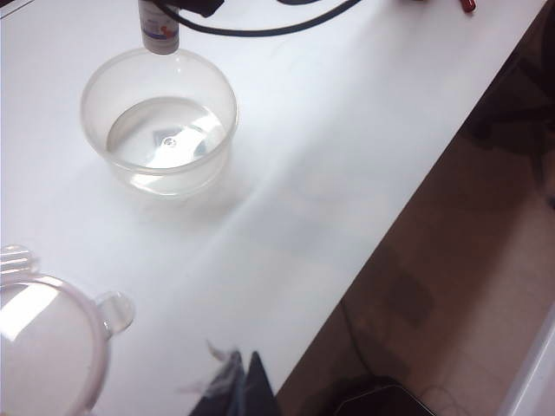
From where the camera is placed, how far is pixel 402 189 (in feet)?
1.621

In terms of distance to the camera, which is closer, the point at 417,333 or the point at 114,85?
the point at 114,85

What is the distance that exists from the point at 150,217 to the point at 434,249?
3.584 feet

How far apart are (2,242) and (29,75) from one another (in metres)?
0.209

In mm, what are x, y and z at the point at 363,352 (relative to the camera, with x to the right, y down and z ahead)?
(228, 415, 1143)

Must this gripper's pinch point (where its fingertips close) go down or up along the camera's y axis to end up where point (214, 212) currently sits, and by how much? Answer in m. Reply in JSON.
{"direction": "up", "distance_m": 0.034}

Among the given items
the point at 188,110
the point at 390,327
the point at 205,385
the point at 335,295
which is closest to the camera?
the point at 205,385

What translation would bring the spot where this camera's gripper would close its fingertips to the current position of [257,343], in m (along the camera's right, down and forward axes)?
(-0.018, 0.096, 0.298)

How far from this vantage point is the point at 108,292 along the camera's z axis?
1.277 ft

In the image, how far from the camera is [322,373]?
1103mm

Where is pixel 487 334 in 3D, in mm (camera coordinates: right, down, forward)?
(624, 388, 1218)

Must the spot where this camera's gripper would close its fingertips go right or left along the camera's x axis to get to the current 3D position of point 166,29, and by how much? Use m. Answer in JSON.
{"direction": "left", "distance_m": 0.081}

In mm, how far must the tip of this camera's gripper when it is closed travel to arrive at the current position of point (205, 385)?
310

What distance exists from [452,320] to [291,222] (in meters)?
0.978

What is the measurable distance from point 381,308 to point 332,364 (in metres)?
0.224

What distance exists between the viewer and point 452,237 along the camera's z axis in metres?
1.328

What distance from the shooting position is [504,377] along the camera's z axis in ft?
3.851

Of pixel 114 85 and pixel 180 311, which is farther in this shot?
pixel 114 85

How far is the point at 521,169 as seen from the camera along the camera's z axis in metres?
1.485

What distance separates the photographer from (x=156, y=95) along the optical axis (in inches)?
19.40

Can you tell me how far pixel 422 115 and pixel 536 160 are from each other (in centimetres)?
123.6

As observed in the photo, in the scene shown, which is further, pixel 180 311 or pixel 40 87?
pixel 40 87

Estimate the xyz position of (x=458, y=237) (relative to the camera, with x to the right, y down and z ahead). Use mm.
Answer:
(585, 95, 1333)

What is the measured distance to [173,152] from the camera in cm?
46.4

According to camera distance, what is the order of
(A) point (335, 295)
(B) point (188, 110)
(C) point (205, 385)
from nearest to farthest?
(C) point (205, 385), (A) point (335, 295), (B) point (188, 110)

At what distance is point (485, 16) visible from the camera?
26.00 inches

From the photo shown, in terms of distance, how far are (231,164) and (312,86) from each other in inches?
6.64
